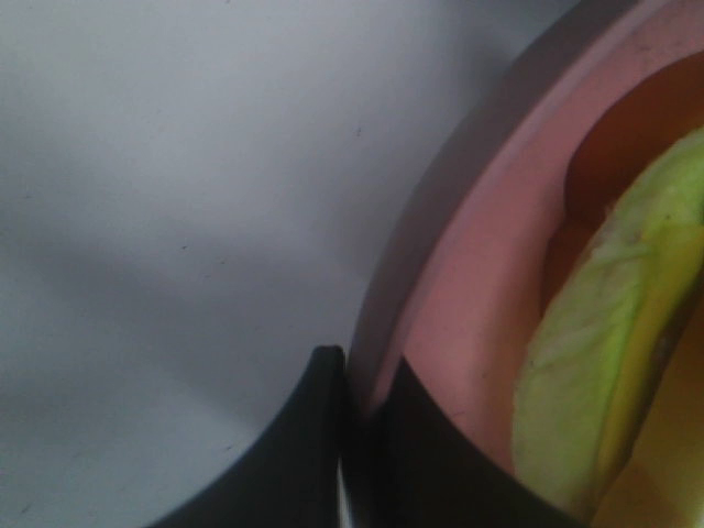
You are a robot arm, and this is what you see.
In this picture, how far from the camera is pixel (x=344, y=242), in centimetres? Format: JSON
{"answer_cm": 24.3}
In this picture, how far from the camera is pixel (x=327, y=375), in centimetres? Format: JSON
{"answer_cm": 9.9}
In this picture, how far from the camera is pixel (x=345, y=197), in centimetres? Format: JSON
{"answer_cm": 23.5}
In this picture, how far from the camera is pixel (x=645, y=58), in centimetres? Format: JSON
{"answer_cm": 10.4}
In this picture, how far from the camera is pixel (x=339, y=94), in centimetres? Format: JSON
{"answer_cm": 21.6}
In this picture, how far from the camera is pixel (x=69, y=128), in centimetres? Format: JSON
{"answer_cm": 17.9}
